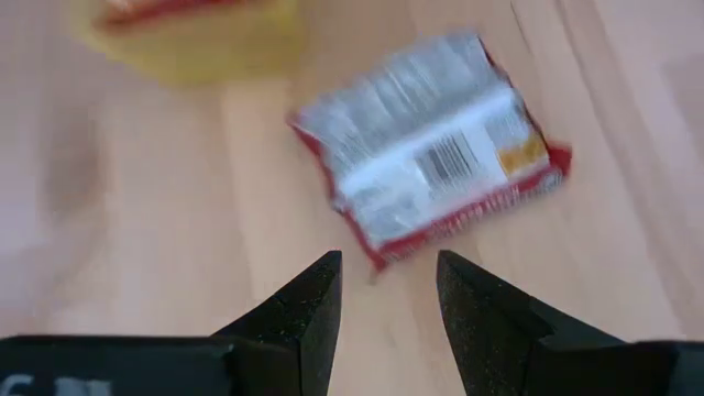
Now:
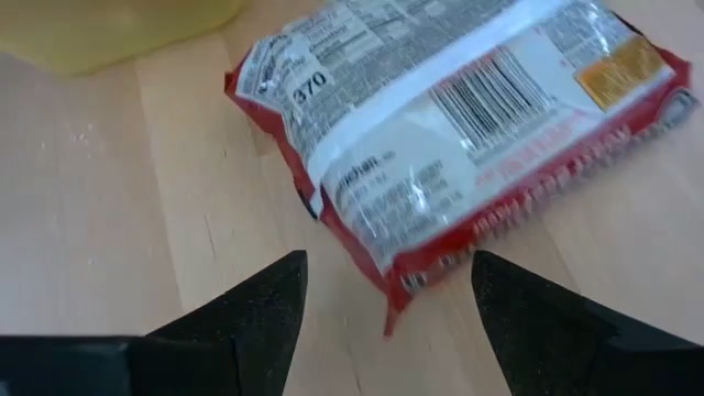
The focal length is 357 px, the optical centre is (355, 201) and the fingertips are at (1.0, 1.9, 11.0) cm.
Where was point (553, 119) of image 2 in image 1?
[479, 177]
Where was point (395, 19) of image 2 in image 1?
[401, 101]
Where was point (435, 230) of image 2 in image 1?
[404, 231]
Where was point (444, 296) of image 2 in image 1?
[407, 267]
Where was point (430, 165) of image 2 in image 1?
[406, 195]
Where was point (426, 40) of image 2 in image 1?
[416, 118]
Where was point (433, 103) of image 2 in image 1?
[413, 158]
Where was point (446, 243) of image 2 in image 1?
[410, 239]
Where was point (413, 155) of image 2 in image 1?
[397, 187]
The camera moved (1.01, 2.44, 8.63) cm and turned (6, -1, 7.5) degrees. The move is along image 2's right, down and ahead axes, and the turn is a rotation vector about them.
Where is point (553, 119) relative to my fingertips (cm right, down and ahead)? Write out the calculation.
In image 1: (479, 177)
Lens distortion: small
Without the rotation = (479, 177) rotated by (-6, 1, -7.5) degrees = (484, 198)
Disparity in y = 198 − 119 = 79 px
Pixels from centre = 198 − 201 = -3 px
Depth = (focal length × move down − pixels from centre × move ahead) ÷ disparity = (357 × 2.44 − (-3) × 8.63) ÷ 79 = (871.08 − (-25.89)) ÷ 79 = 896.97 ÷ 79 = 11.4 cm
Right of the camera = (x − centre x) × depth ÷ focal length = (553 − 355) × 11.4 ÷ 357 = 6.3 cm
Down from the camera = (y − centre y) × depth ÷ focal length = (119 − 201) × 11.4 ÷ 357 = -2.6 cm
From the fingertips = (right, down, depth) − fingertips = (6.3, -2.6, 11.4) − (1.0, 1.9, 11.0) = (5.3, -4.5, 0.4) cm
Between the fingers? no
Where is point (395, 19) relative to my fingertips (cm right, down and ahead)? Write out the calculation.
In image 1: (401, 101)
Lens distortion: small
Without the rotation = (401, 101) rotated by (-6, 1, -7.5) degrees = (395, 135)
Disparity in y = 135 − 19 = 116 px
Pixels from centre = 135 − 201 = -66 px
Depth = (focal length × move down − pixels from centre × move ahead) ÷ disparity = (357 × 2.44 − (-66) × 8.63) ÷ 116 = (871.08 − (-569.58)) ÷ 116 = 1440.66 ÷ 116 = 12.4 cm
Right of the camera = (x − centre x) × depth ÷ focal length = (395 − 355) × 12.4 ÷ 357 = 1.4 cm
Down from the camera = (y − centre y) × depth ÷ focal length = (19 − 201) × 12.4 ÷ 357 = -6.3 cm
From the fingertips = (right, down, depth) − fingertips = (1.4, -6.3, 12.4) − (1.0, 1.9, 11.0) = (0.4, -8.2, 1.4) cm
Between the fingers? no
